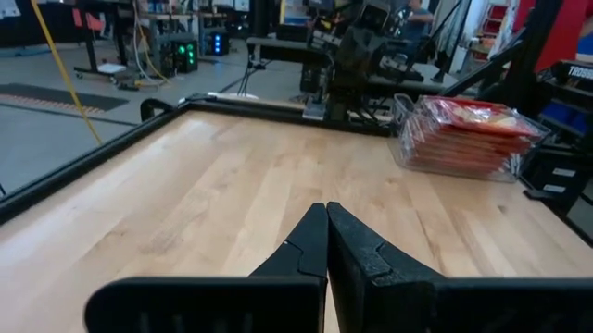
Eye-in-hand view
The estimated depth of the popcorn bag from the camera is 51.3 centimetres.
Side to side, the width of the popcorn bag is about 14.7 centimetres.
